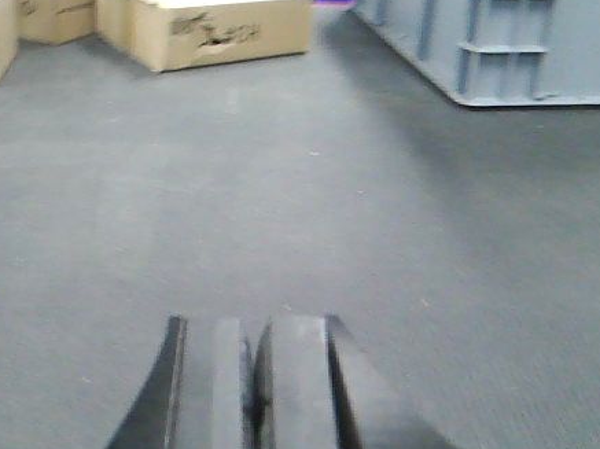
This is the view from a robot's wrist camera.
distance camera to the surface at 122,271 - 475 millimetres
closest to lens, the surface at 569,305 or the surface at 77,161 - The surface at 569,305
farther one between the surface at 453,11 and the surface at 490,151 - The surface at 453,11
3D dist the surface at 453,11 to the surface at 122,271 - 539 millimetres
